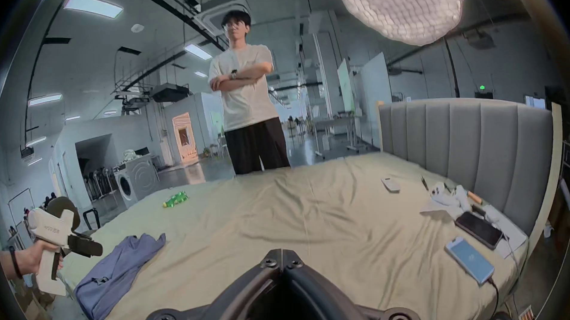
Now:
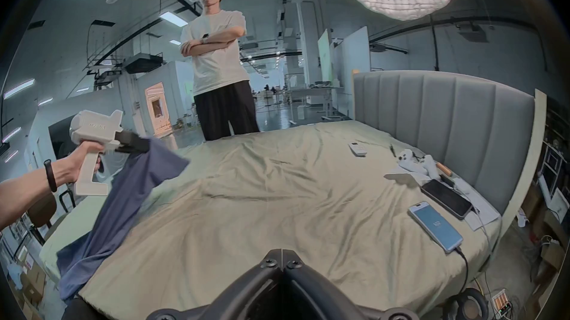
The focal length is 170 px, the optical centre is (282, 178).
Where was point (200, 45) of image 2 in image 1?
[229, 80]
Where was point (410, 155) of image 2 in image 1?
[442, 187]
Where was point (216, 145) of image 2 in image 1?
[248, 181]
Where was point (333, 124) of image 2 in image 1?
[363, 157]
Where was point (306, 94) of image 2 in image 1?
[330, 124]
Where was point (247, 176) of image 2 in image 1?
[285, 217]
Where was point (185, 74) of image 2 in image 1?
[211, 106]
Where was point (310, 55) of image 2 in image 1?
[331, 85]
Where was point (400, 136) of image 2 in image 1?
[430, 166]
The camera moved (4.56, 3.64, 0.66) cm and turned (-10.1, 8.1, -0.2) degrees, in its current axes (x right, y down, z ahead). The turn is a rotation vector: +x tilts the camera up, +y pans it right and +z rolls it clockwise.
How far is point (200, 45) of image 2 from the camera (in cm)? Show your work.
Same point in image 1: (229, 80)
Lens distortion: too large to triangulate
Depth ≈ 73.7 cm
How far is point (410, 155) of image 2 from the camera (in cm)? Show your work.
Same point in image 1: (442, 187)
Lens distortion: too large to triangulate
Depth ≈ 48.4 cm
